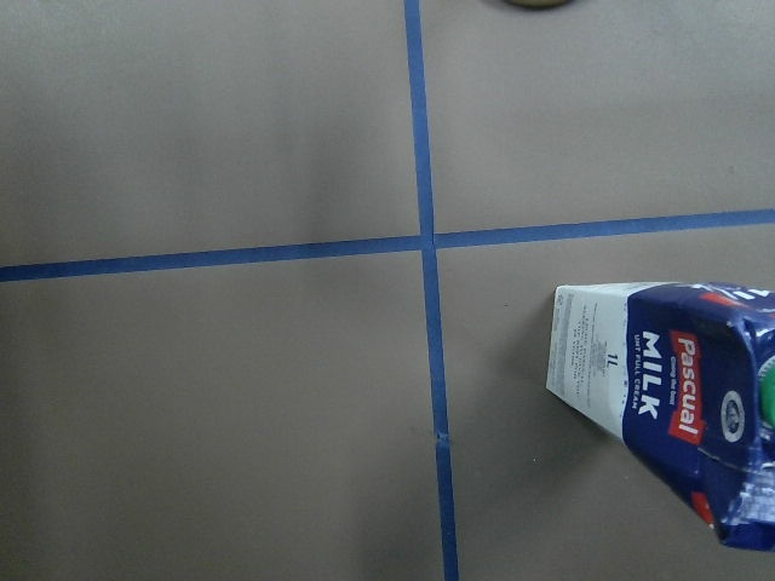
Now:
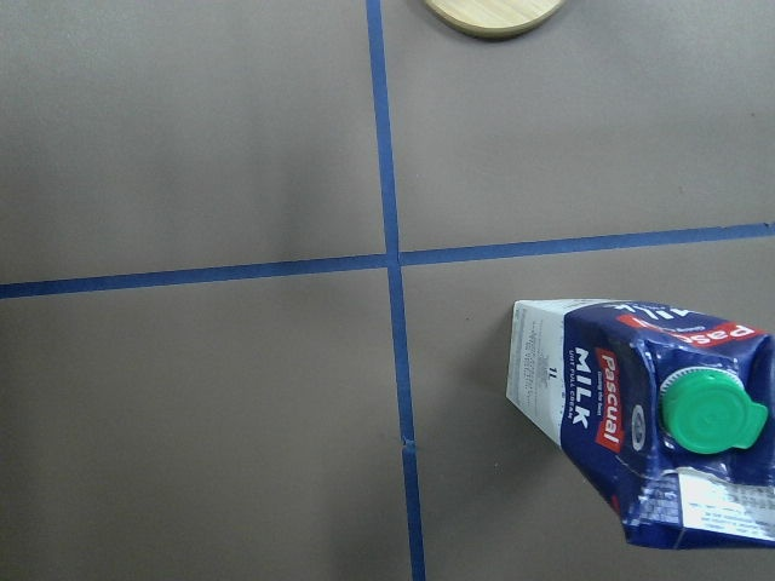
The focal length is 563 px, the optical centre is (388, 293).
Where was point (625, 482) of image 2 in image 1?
[715, 476]
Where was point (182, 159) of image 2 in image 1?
[203, 132]
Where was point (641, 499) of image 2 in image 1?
[742, 495]
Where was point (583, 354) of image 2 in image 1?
[652, 338]
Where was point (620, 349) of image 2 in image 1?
[708, 330]
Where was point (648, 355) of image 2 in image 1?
[747, 335]
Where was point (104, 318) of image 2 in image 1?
[119, 303]
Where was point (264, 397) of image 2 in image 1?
[289, 388]
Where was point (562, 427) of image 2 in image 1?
[625, 419]
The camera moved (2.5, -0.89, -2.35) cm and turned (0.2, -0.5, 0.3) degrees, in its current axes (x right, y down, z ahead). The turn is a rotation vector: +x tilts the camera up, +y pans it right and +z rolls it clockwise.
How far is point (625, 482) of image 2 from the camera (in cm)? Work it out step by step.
Same point in image 1: (715, 476)
Lens distortion: small
Corrected for the turn = (715, 476) rotated by (-0.2, 0.5, -0.3) degrees = (723, 477)
Shift in x = 723 - 625 = 98 px
Pixels from centre = 723 - 388 = 335 px
Depth = (focal length × move right - pixels from centre × move ahead) / shift = (563 × 2.5 - 335 × (-2.35)) / 98 = (1407.5 - (-787.25)) / 98 = 2194.75 / 98 = 22.4 cm
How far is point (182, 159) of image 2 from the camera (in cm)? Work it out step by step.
Same point in image 1: (203, 132)
Lens distortion: small
Corrected for the turn = (203, 132) rotated by (-0.2, 0.5, -0.3) degrees = (208, 136)
Shift in x = 208 - 182 = 26 px
Pixels from centre = 208 - 388 = -180 px
Depth = (focal length × move right - pixels from centre × move ahead) / shift = (563 × 2.5 - (-180) × (-2.35)) / 26 = (1407.5 - 423) / 26 = 984.5 / 26 = 37.9 cm
